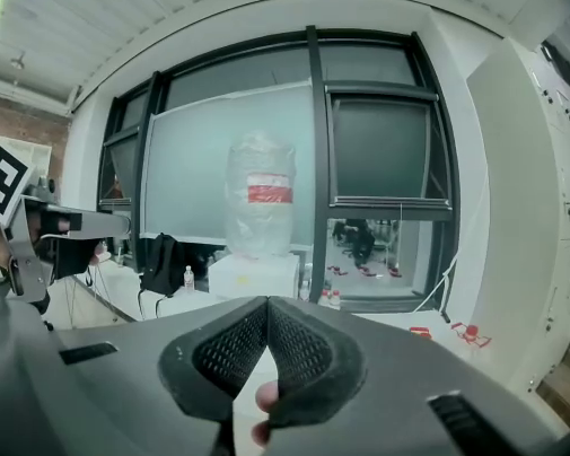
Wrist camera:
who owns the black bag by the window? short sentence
I can't tell who owns the bag from the photo.

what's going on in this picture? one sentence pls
A dark gripper with mesh-textured fingers points toward a large plastic-wrapped jug on a white base, in front of a wide dark-framed window, with a black bag and small bottles nearby.

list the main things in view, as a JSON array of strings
["gripper", "fingertips", "large plastic-wrapped water jug", "white box-shaped base", "window", "black backpack", "small bottles", "red items on the sill"]

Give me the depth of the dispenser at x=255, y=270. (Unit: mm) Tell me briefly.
The z-distance from the camera to the dispenser at x=255, y=270 is 538 mm.

